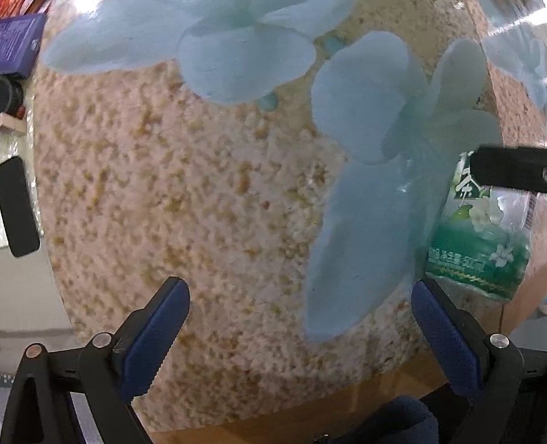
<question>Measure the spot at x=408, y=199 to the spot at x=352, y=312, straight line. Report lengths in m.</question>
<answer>It comes to 0.075 meters.</answer>
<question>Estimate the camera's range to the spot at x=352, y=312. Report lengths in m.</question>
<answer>0.156 meters.</answer>
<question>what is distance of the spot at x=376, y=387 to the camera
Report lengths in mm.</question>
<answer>The depth is 171 millimeters.</answer>
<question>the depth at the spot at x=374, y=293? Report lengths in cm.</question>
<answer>It's about 15.8 centimeters away.</answer>
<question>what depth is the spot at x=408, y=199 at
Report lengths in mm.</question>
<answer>The depth is 156 millimeters.</answer>
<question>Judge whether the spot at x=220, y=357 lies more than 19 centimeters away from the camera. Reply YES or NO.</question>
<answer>NO</answer>
